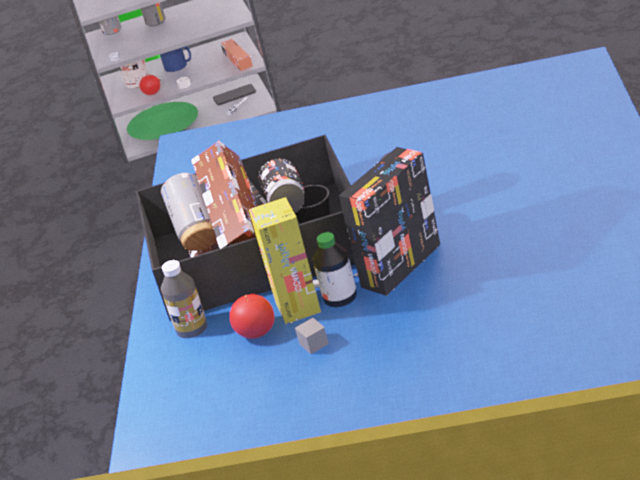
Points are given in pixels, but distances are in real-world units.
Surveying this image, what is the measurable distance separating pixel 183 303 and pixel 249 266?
151mm

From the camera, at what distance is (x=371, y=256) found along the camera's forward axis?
226.7 centimetres

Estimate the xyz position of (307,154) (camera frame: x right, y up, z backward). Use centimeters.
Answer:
(-2.5, 17.4, -260.2)

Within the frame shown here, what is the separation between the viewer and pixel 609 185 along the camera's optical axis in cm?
244.5

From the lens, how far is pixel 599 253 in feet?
7.475

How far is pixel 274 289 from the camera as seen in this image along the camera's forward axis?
7.477 feet

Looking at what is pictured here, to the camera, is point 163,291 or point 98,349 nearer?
point 163,291

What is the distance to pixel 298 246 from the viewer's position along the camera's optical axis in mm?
2222

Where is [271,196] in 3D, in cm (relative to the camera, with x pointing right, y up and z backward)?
(-9.1, 8.2, -240.5)

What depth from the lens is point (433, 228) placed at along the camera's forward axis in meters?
2.369

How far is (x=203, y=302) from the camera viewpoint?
237.5 centimetres

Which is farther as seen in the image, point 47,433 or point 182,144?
point 47,433

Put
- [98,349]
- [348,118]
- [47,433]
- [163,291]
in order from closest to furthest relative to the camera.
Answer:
[163,291] < [348,118] < [47,433] < [98,349]

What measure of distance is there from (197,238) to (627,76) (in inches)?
81.01

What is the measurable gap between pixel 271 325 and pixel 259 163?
446mm

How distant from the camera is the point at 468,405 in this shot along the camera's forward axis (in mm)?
2027

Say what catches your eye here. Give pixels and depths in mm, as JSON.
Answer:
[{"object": "block", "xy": [311, 335], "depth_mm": 2198}]

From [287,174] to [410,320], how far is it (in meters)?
0.392
